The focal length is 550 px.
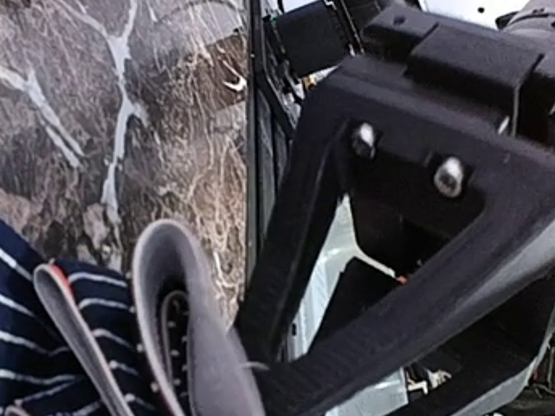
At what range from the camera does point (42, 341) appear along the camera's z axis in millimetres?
99

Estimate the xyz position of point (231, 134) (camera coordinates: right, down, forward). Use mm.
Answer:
(-25, -40, 301)

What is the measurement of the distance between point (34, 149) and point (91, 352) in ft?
0.219

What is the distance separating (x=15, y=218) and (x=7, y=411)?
0.049 meters

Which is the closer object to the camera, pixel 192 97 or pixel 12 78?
pixel 12 78

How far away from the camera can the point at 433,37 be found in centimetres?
12.2

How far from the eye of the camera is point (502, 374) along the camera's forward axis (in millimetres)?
135

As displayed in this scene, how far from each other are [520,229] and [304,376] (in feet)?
0.154

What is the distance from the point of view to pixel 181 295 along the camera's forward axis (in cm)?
9.7

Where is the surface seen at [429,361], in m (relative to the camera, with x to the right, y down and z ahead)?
(0.044, 0.042, 0.147)

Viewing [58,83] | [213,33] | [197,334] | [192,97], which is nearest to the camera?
[197,334]

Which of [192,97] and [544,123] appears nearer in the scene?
[544,123]

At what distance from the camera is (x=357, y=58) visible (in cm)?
13.1

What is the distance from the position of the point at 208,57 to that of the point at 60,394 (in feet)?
0.835

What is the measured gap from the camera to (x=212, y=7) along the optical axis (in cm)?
36.1

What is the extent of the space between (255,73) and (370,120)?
304 millimetres

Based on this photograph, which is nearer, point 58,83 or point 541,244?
point 541,244

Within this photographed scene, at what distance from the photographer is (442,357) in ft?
0.473

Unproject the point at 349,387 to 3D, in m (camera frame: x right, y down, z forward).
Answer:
(0.013, 0.031, 0.093)

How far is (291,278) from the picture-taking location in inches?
4.35

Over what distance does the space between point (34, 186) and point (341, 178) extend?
0.074m

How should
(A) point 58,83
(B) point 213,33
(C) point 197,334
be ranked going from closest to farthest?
(C) point 197,334 < (A) point 58,83 < (B) point 213,33

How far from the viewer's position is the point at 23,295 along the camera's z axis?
9.9 cm
